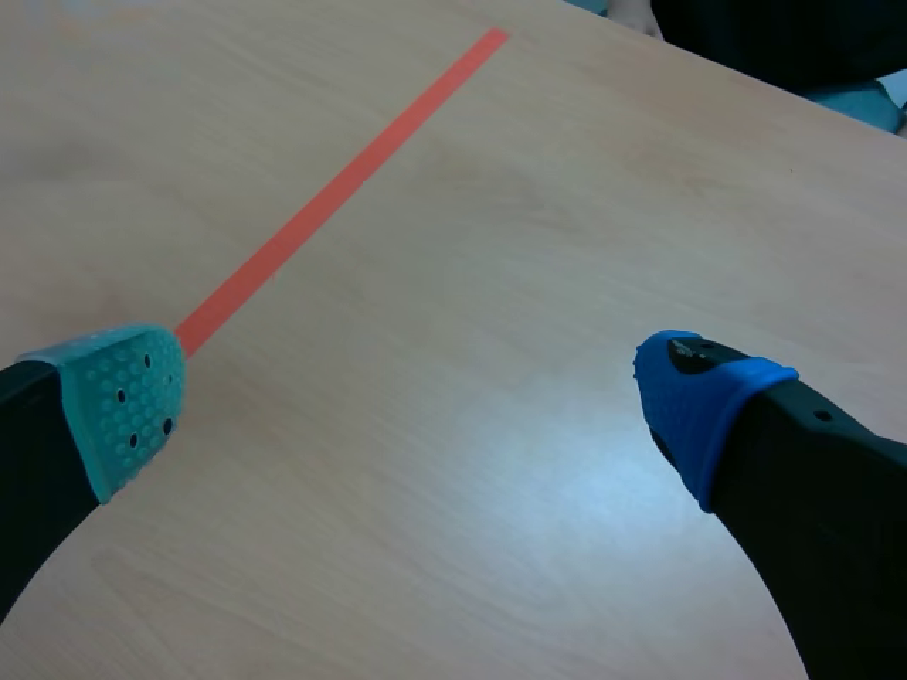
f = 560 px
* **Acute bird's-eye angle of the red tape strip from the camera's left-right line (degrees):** 60°
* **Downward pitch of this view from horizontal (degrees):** 59°
